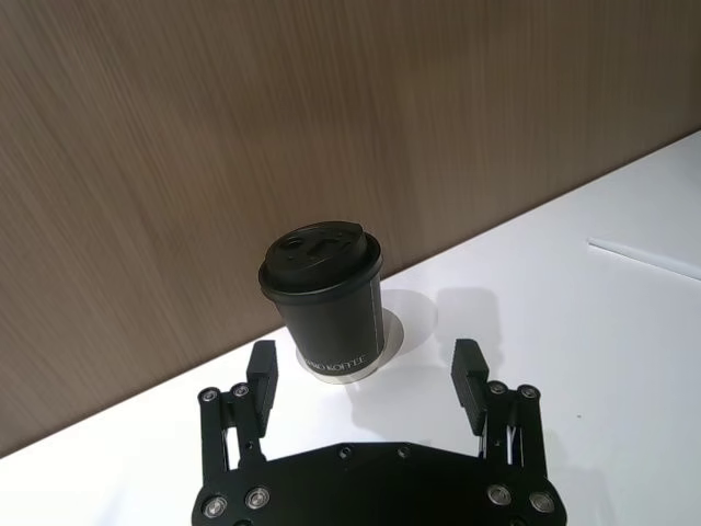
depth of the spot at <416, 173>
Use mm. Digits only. 417
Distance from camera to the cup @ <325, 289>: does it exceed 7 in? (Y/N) Y
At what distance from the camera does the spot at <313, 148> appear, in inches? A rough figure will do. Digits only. 14
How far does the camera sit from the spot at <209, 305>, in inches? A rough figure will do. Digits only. 15
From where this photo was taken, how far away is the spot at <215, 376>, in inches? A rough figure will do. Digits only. 15
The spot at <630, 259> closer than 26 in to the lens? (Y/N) Y
